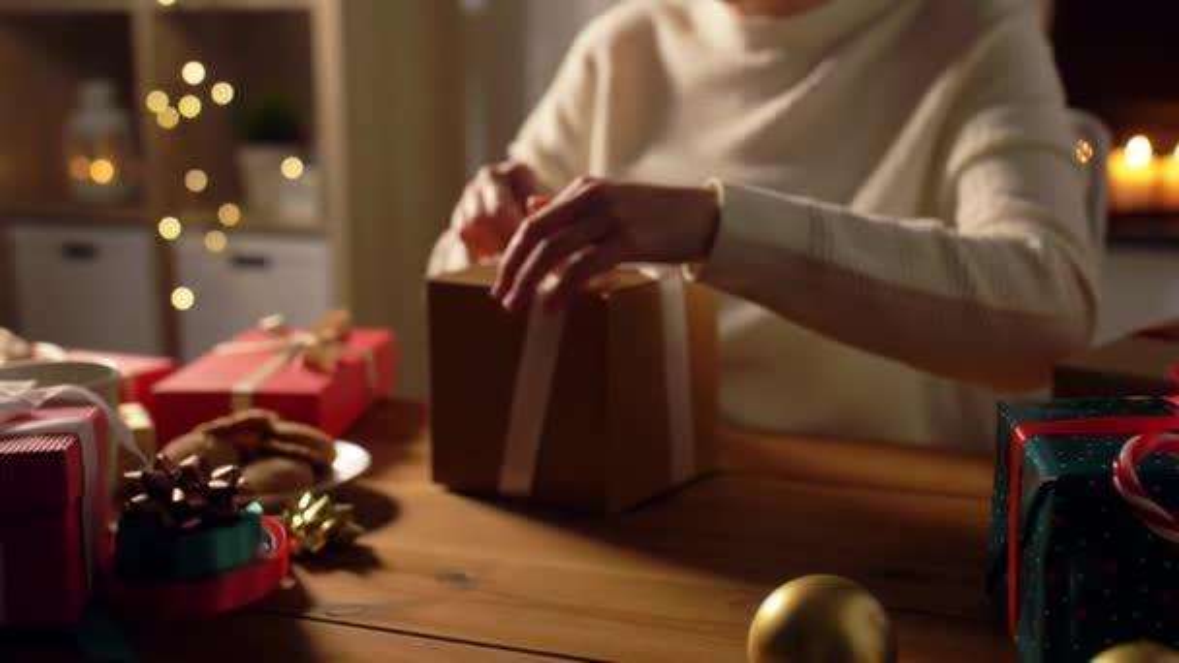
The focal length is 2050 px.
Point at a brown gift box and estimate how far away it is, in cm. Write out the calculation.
Position in the image: (582, 390)
Opposite edges: (431, 382), (714, 402)
Apparent size = sqrt((714 - 431)^2 + (402 - 382)^2) = 284 px
Physical size: about 20.6 cm
Distance = focal length * physical size / apparent size = 2050 * 20.6 / 284 = 148.7 cm
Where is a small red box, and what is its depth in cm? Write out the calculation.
Position in the image: (280, 384)
Opposite edges: (154, 400), (392, 371)
Apparent size = sqrt((392 - 154)^2 + (400 - 371)^2) = 240 px
Physical size: about 19.4 cm
Distance = focal length * physical size / apparent size = 2050 * 19.4 / 240 = 165.7 cm
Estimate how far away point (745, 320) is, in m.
1.88
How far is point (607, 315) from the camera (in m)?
1.45
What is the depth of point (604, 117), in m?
2.03
